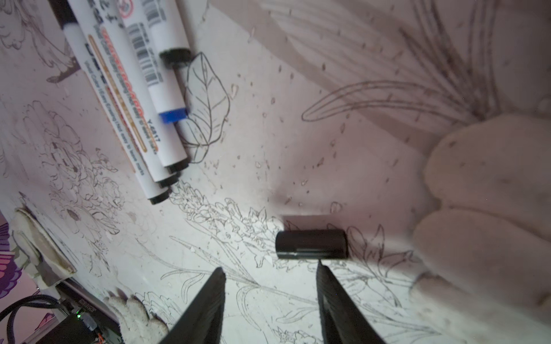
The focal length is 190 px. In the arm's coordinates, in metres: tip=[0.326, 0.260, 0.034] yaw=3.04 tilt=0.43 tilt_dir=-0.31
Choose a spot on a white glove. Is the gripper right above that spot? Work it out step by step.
White glove: at (492, 208)
Spot straight below the gripper: (277, 259)
Gap right in the picture ≈ 0.075 m
Gap up in the picture ≈ 0.046 m
Picture right, in the arm's axes = (cos(yaw), sin(yaw)) = (cos(3.04), sin(3.04)) = (-0.995, 0.101)
Picture up, in the arm's axes = (-sin(yaw), cos(yaw)) = (-0.101, -0.995)
Move = gap right × picture right + gap up × picture up = 0.075 × (-0.995, 0.101) + 0.046 × (-0.101, -0.995) = (-0.079, -0.038) m
New position = tip + move = (0.326, 0.260) + (-0.079, -0.038) = (0.247, 0.222) m
Distance to move = √((-0.079)² + (-0.038)²) = 0.088 m
Lined up (within 0.02 m)? 0.088 ≥ 0.02, so no
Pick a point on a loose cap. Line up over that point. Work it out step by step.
Loose cap: at (311, 244)
Spot straight below the gripper: (277, 259)
Gap right in the picture ≈ 0.017 m
Gap up in the picture ≈ 0.014 m
Picture right, in the arm's axes = (cos(yaw), sin(yaw)) = (cos(3.04), sin(3.04)) = (-0.995, 0.101)
Picture up, in the arm's axes = (-sin(yaw), cos(yaw)) = (-0.101, -0.995)
Move = gap right × picture right + gap up × picture up = 0.017 × (-0.995, 0.101) + 0.014 × (-0.101, -0.995) = (-0.018, -0.012) m
New position = tip + move = (0.326, 0.260) + (-0.018, -0.012) = (0.308, 0.248) m
Distance to move = √((-0.018)² + (-0.012)²) = 0.022 m
Lined up before moving (within 0.02 m)? 0.022 ≥ 0.02, so no
